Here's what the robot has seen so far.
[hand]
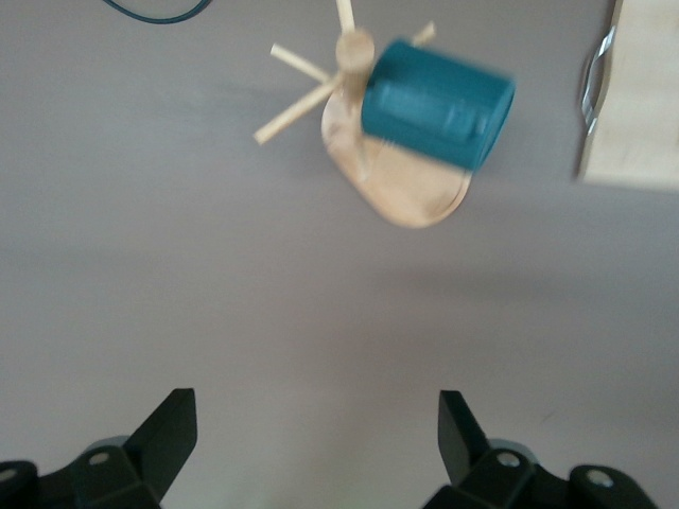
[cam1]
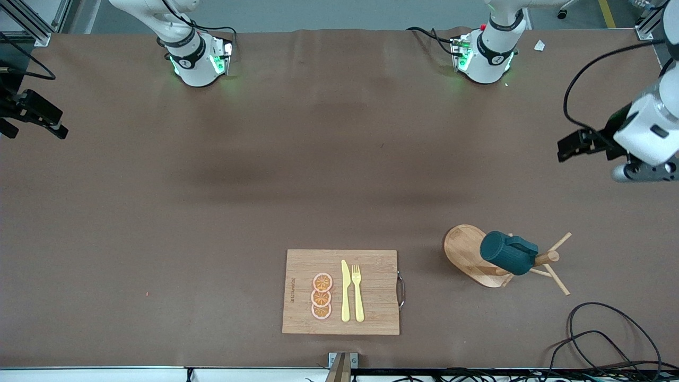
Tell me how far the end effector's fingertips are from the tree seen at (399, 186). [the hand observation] 421 millimeters
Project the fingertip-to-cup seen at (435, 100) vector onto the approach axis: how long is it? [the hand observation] 129 millimeters
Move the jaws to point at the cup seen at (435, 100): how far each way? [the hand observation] 73 millimeters to the right, 160 millimeters up
